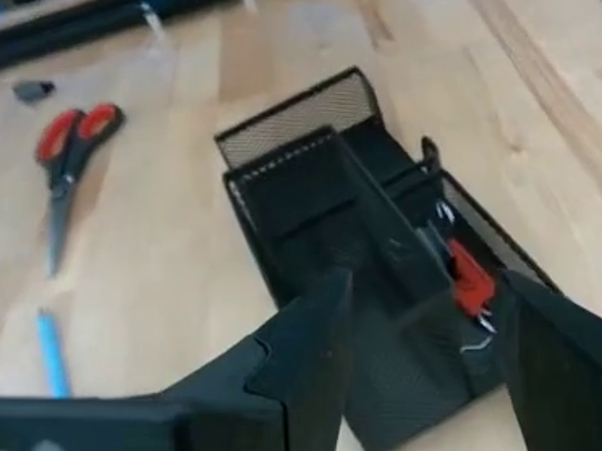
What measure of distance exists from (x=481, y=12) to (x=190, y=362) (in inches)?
14.08

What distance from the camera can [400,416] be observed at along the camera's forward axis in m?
0.235

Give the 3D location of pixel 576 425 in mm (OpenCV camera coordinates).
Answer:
(37, 27, 67)

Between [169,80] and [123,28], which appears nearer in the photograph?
[169,80]

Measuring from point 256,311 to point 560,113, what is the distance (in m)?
0.230

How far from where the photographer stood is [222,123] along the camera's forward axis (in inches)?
17.07

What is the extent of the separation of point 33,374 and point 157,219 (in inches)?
4.72

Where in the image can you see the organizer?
(356,257)

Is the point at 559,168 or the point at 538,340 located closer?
the point at 538,340

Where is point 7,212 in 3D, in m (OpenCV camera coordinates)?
(-0.231, -0.011, 0.442)

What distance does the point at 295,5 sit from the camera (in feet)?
1.743

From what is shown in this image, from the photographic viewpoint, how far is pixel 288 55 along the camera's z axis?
1.547 ft

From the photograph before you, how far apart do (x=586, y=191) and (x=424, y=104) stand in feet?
0.444

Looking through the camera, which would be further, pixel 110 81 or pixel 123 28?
pixel 123 28

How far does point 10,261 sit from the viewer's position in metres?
0.400

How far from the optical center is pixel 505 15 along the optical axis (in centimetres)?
41.3

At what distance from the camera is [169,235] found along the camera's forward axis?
1.198 ft

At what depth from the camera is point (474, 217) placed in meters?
0.272
